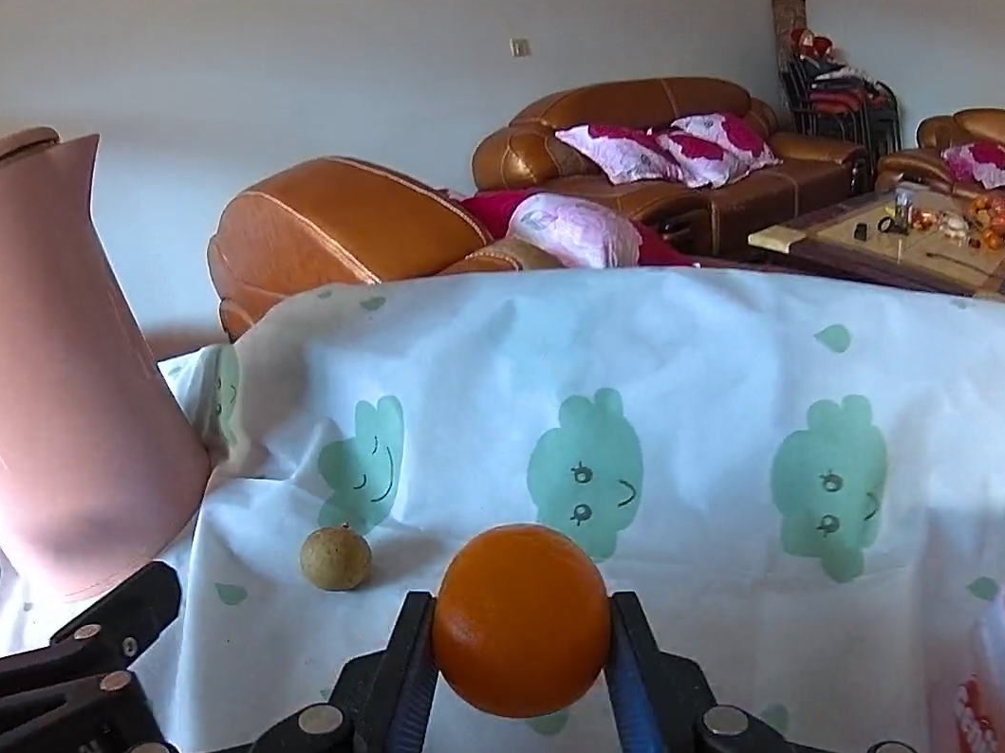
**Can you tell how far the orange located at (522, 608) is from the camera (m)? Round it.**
0.10 m

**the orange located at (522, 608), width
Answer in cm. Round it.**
3 cm

